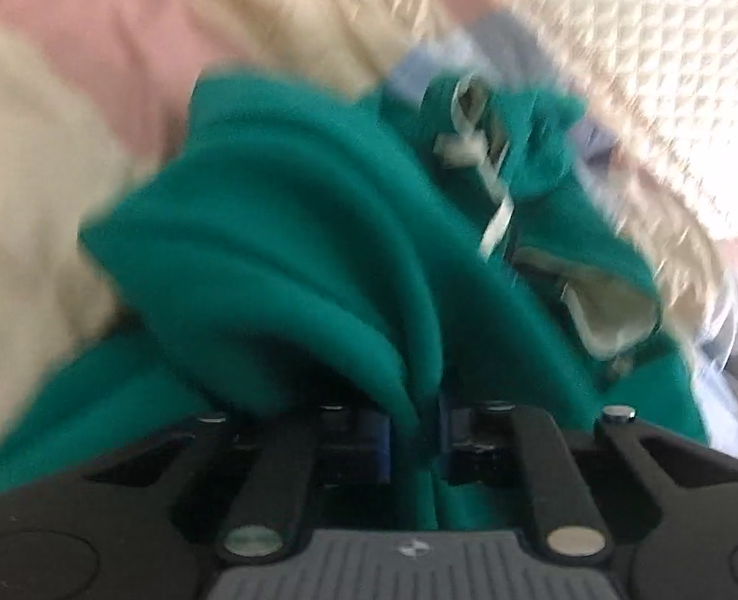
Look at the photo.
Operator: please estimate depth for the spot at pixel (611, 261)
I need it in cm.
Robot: It's 34.8 centimetres away.
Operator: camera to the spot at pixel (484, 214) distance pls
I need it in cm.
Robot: The camera is 32.2 centimetres from the spot at pixel (484, 214).
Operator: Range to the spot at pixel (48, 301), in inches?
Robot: Roughly 6.6 inches from the viewpoint.
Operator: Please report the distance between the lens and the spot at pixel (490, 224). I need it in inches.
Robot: Somewhere near 12.5 inches.
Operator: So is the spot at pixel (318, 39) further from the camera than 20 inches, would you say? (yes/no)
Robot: no
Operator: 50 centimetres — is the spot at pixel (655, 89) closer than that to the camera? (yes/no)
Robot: no
